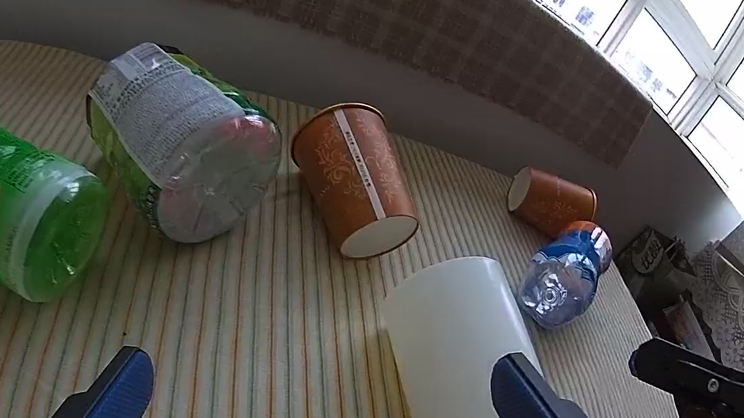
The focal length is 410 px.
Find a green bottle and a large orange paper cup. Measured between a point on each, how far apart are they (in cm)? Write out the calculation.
Green bottle: pixel (21, 205), depth: about 12.8 cm
Large orange paper cup: pixel (344, 153), depth: about 24.4 cm
Gap across the image: about 13.5 cm
Depth gap = 24.4 - 12.8 = 11.6 cm
Distance = sqrt(gap across the image^2 + depth gap^2) = sqrt(13.5^2 + 11.6^2) = 17.8 cm
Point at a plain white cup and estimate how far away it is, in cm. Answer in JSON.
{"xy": [451, 320], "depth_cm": 18.2}
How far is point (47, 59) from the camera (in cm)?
27.9
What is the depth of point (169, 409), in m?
0.161
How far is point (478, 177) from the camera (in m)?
0.421
